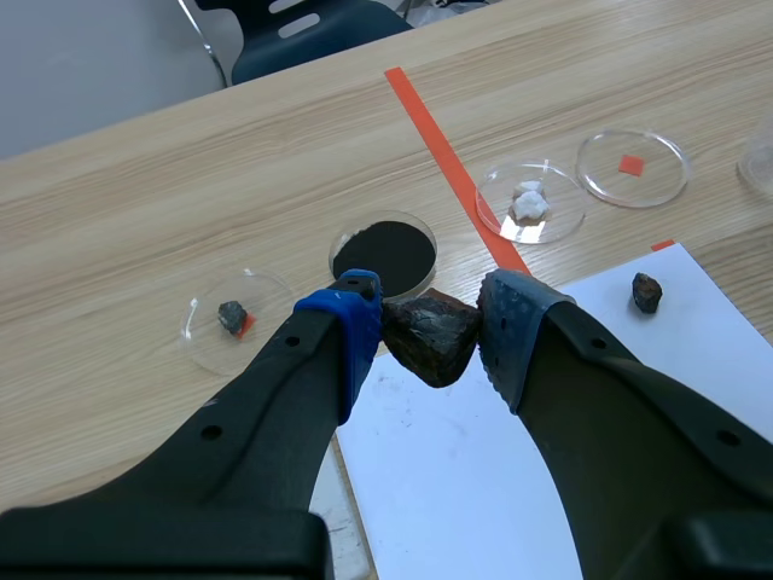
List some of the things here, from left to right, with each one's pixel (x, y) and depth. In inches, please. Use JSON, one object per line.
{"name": "clear petri dish", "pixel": [204, 340], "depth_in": 14.8}
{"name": "small black rock", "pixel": [232, 315], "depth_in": 14.3}
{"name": "dark blue chair", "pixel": [343, 24], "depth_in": 44.2}
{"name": "black powder", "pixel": [400, 254], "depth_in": 15.5}
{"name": "white paper sheet", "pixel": [448, 483], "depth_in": 11.8}
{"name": "clear petri dish", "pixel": [497, 193], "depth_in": 16.5}
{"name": "orange tape strip", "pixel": [504, 253], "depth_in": 15.2}
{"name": "white rock", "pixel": [530, 204], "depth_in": 15.4}
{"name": "white rock", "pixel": [534, 185], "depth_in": 15.9}
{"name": "clear petri dish", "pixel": [620, 168], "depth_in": 16.5}
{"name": "small black rock", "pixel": [647, 293], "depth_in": 13.1}

